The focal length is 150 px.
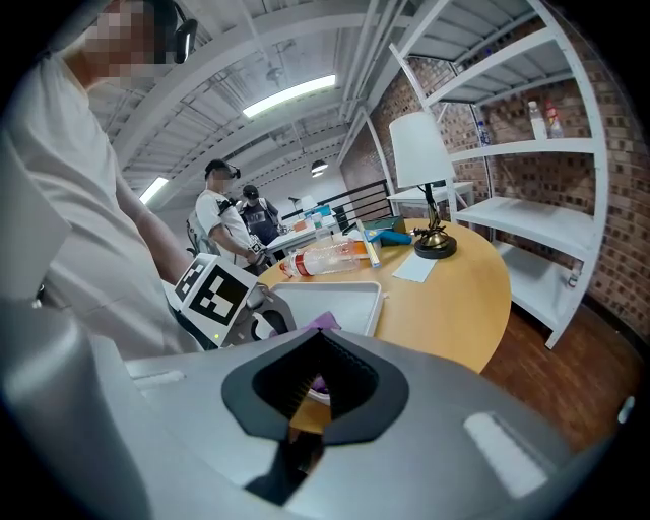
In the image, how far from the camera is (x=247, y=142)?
2.363 metres

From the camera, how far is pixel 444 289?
274 millimetres

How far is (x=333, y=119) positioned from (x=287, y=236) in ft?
10.756

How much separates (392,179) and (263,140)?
2903 millimetres

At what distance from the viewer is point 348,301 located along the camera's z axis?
0.349m

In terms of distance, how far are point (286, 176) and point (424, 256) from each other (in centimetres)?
524.3

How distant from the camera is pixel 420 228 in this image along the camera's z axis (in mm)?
595

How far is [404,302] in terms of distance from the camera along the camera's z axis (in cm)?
29.7

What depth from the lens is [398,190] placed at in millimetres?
2757

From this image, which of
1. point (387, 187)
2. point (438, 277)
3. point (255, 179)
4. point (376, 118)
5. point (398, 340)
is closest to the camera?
point (398, 340)

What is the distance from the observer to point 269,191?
475.5 cm

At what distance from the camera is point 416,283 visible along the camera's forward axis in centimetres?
32.8

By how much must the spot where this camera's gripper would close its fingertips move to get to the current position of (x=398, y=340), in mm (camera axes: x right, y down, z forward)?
(134, 93, 119)

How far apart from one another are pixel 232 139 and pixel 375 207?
3331 millimetres

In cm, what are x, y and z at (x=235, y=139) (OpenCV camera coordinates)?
(-167.7, -218.6, 226.2)

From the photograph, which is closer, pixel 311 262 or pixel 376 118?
pixel 311 262

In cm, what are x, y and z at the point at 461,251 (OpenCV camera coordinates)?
(39.3, -1.0, 35.1)

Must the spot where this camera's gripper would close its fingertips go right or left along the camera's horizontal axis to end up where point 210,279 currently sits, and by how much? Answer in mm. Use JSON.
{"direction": "left", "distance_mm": 104}

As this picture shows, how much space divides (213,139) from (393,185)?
11.922 feet

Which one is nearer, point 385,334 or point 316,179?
point 385,334

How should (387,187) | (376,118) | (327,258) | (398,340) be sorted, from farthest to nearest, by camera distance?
(387,187), (376,118), (327,258), (398,340)

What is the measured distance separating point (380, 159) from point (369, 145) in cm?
51.2

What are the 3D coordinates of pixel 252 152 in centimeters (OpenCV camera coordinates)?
(-170.7, -244.7, 308.8)

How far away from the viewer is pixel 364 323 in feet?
0.891

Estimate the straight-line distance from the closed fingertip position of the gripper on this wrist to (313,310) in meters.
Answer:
0.277

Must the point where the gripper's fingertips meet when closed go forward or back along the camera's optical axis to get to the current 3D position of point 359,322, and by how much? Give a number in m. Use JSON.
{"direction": "forward", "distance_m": 0.172}

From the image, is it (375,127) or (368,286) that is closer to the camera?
(368,286)
